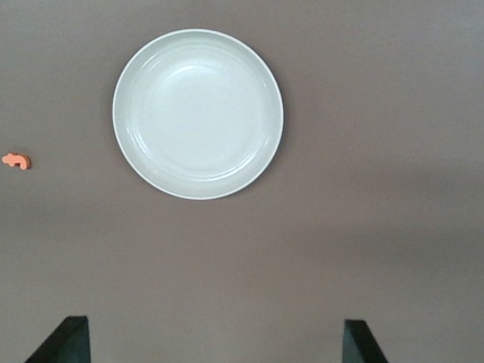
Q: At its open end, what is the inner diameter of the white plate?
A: 18.7 centimeters
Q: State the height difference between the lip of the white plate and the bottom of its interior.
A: 1.7 centimeters
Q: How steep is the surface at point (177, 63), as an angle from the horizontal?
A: 9 degrees
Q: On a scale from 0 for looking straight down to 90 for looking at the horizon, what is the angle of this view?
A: 16 degrees
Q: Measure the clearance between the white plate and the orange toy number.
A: 12.4 centimeters
